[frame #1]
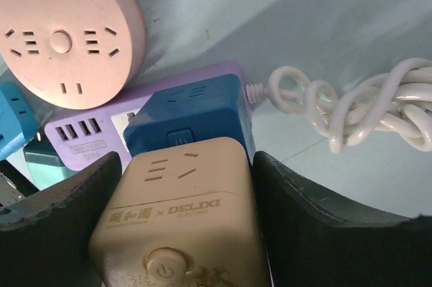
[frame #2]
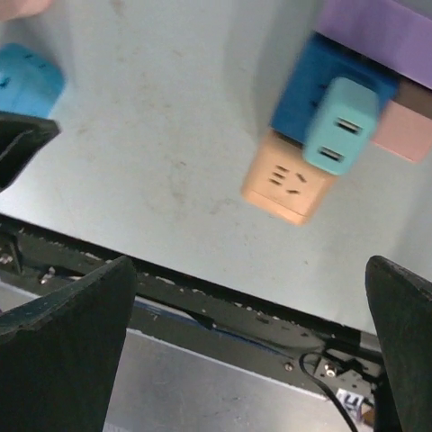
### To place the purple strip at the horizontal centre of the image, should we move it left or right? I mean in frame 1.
Right

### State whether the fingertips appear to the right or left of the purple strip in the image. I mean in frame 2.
Left

